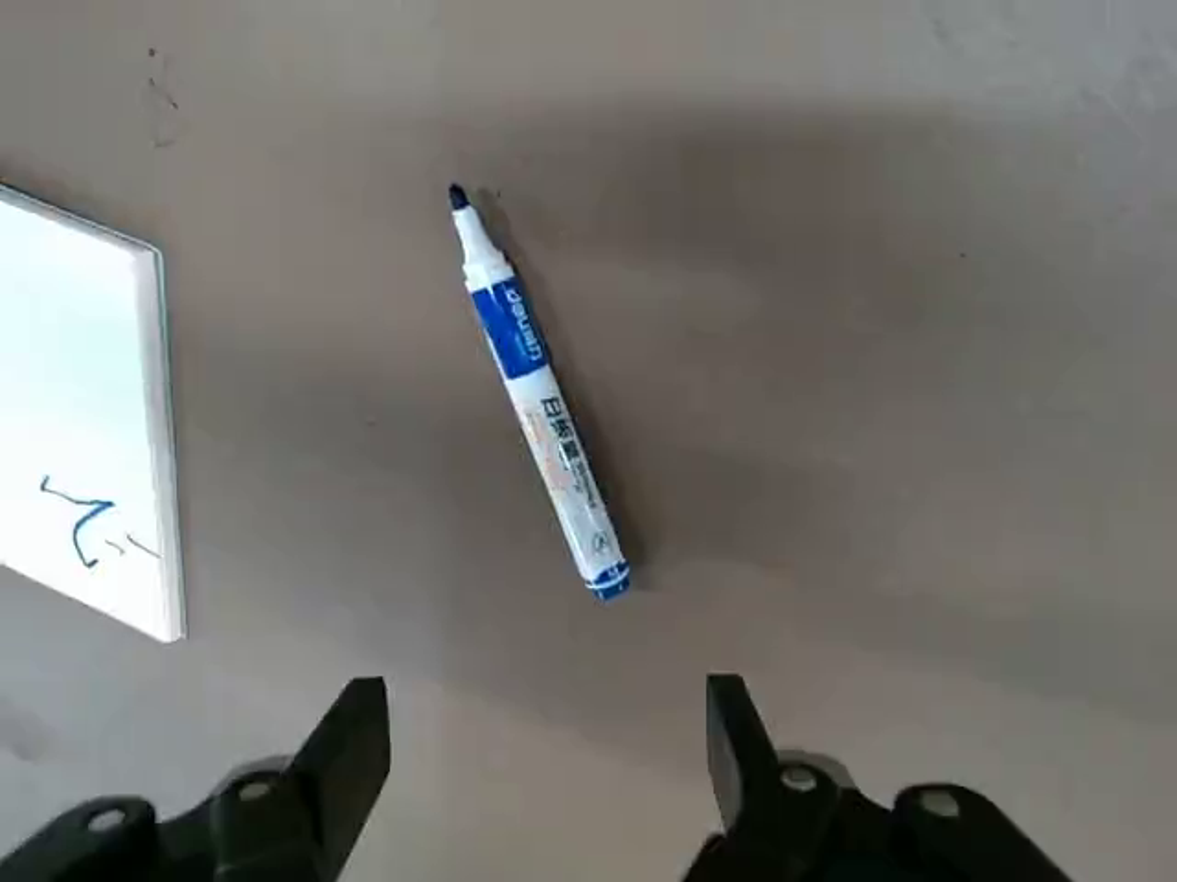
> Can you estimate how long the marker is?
0.136 metres.
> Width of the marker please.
0.015 metres.
